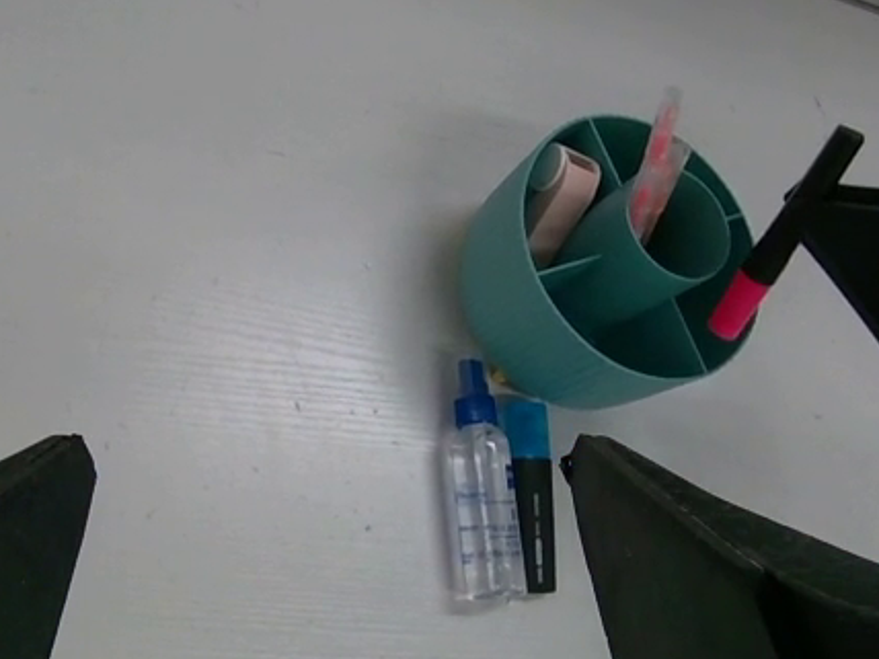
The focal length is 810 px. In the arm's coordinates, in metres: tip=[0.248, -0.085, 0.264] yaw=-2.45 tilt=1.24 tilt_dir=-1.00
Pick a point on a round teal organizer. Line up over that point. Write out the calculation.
Round teal organizer: pixel (563, 343)
Spot straight below the gripper: (170, 567)
Error right in the picture ~ 0.173 m
Error up in the picture ~ 0.105 m
Picture right, in the arm's axes = (cos(yaw), sin(yaw)) = (cos(-2.45), sin(-2.45)) = (-0.770, -0.638)
Picture up, in the arm's axes = (-sin(yaw), cos(yaw)) = (0.638, -0.770)
Move = error right * picture right + error up * picture up = 0.173 * (-0.770, -0.638) + 0.105 * (0.638, -0.770) = (-0.066, -0.191) m
New position = tip + move = (0.248, -0.085) + (-0.066, -0.191) = (0.182, -0.276) m
Distance to move = sqrt((-0.066)**2 + (-0.191)**2) = 0.202 m
Lined up to begin with (within 0.02 m)? 0.202 >= 0.02, so no
